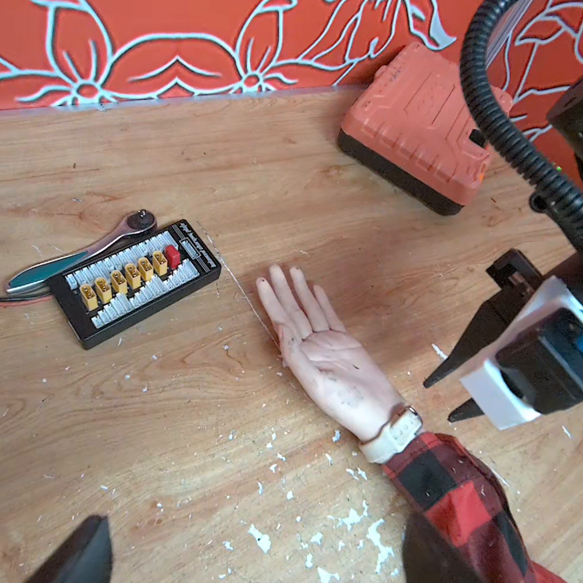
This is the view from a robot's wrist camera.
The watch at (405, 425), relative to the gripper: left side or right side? right
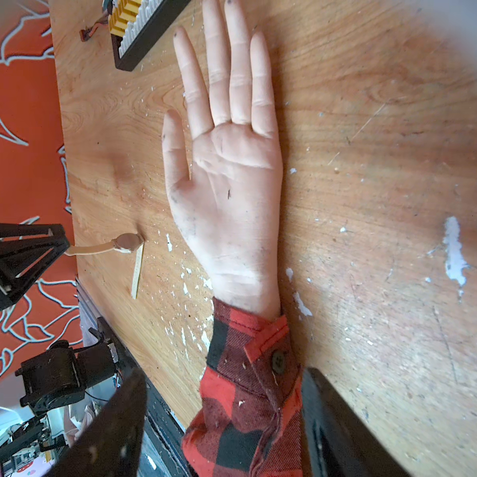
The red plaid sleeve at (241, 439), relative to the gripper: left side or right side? right
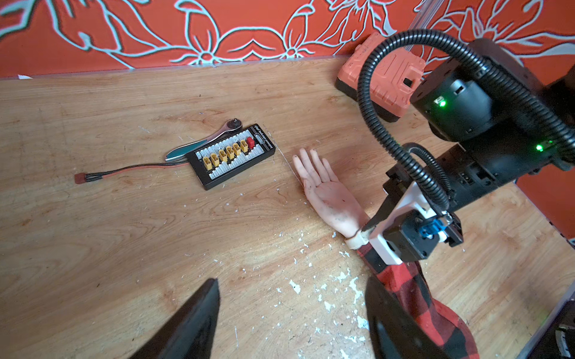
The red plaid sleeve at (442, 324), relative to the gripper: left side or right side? right
